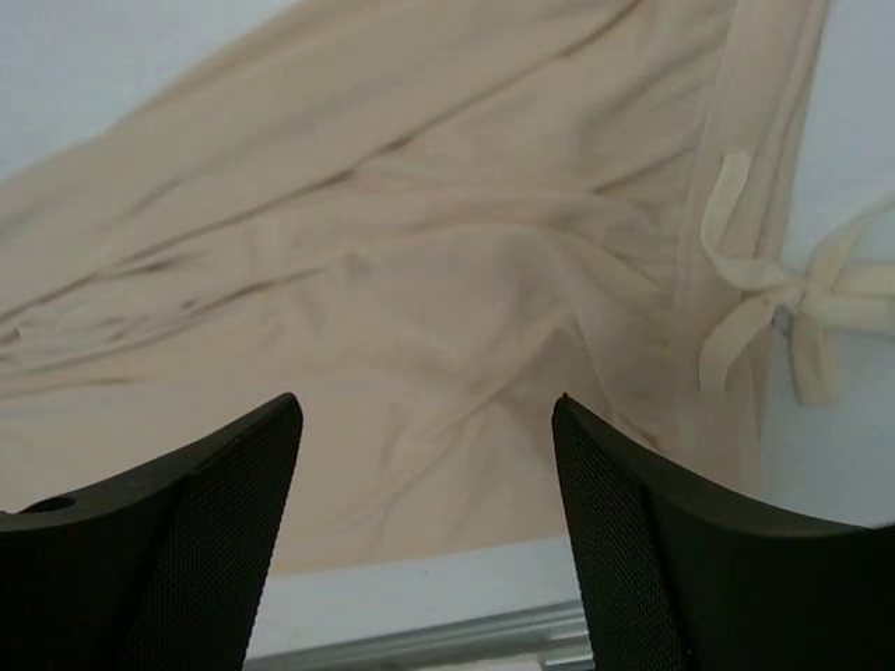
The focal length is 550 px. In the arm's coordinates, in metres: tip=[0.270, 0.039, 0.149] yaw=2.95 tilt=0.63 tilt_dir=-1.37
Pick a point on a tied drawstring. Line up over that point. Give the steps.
Tied drawstring: at (849, 297)
Where the gripper would land: (509, 295)
Error right in the picture ≈ 0.151 m
Error up in the picture ≈ 0.009 m
Picture right, in the arm's axes = (cos(yaw), sin(yaw)) = (cos(2.95), sin(2.95)) = (-0.982, 0.190)
Picture up, in the arm's axes = (-sin(yaw), cos(yaw)) = (-0.190, -0.982)
Move = error right · picture right + error up · picture up = 0.151 · (-0.982, 0.190) + 0.009 · (-0.190, -0.982) = (-0.150, 0.020) m
New position = tip + move = (0.270, 0.039) + (-0.150, 0.020) = (0.120, 0.059) m
Distance to move = √((-0.150)² + 0.020²) = 0.151 m
Lined up before moving (within 0.02 m)? 0.151 ≥ 0.02, so no
